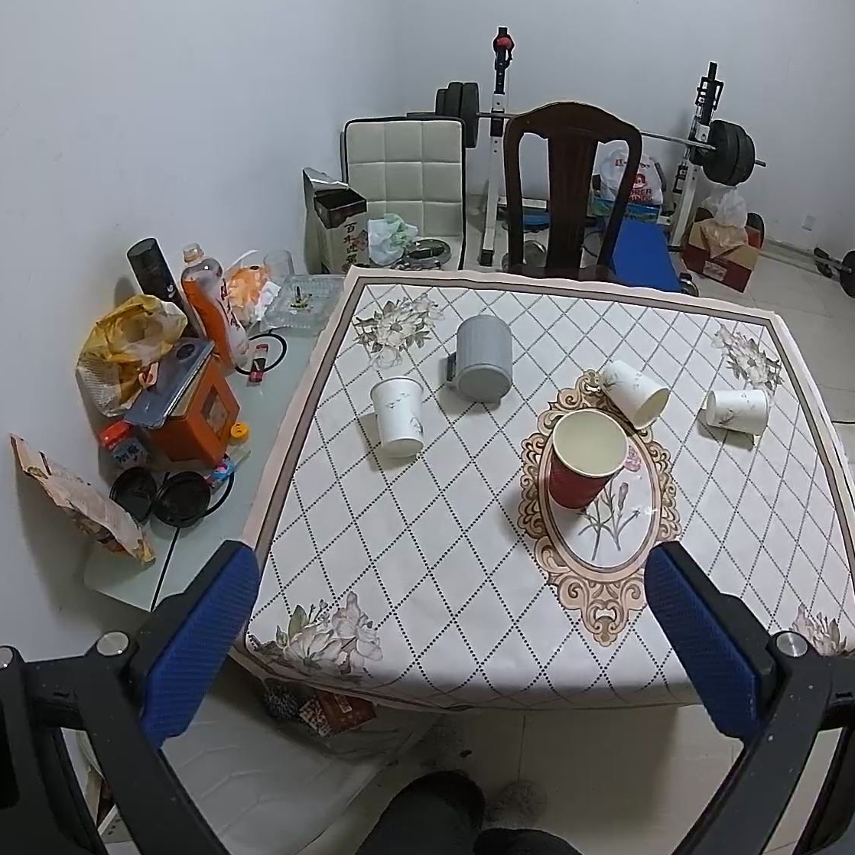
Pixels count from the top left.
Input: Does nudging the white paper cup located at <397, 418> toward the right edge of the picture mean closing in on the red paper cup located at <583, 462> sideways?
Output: yes
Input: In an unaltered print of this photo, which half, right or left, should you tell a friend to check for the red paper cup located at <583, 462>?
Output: right
